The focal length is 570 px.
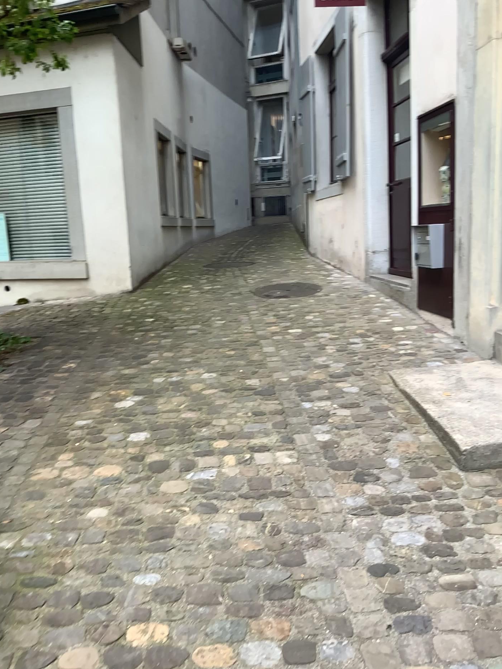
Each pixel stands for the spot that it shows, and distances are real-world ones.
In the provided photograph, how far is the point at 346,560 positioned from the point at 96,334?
3249mm

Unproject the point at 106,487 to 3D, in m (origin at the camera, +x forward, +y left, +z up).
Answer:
(2.45, 0.61, -0.65)

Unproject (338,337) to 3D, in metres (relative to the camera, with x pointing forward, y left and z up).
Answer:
(4.27, -0.65, -0.02)

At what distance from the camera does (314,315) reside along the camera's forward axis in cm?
490

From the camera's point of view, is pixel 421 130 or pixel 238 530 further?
pixel 421 130

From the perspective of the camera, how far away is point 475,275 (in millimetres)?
3807

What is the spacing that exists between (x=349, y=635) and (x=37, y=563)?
108 centimetres

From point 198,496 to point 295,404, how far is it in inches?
38.3

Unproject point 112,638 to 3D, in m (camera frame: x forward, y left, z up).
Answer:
(1.71, 0.41, -0.90)

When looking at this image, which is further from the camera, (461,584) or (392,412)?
(392,412)

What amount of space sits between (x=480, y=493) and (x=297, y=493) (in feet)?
2.38

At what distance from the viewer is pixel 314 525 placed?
7.17ft

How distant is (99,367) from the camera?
3.97 meters

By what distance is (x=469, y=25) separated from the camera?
3.48m

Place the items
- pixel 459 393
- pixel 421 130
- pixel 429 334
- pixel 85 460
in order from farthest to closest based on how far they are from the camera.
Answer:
1. pixel 421 130
2. pixel 429 334
3. pixel 459 393
4. pixel 85 460

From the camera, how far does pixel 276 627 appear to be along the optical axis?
1.74 meters

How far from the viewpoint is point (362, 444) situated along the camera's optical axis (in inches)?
107

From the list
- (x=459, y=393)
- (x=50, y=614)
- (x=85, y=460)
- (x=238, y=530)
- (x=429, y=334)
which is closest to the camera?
(x=50, y=614)

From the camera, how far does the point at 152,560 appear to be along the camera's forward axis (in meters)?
2.01

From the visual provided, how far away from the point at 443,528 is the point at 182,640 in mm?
1026

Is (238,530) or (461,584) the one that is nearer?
(461,584)

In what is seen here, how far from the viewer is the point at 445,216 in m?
4.47

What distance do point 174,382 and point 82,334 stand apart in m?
1.50
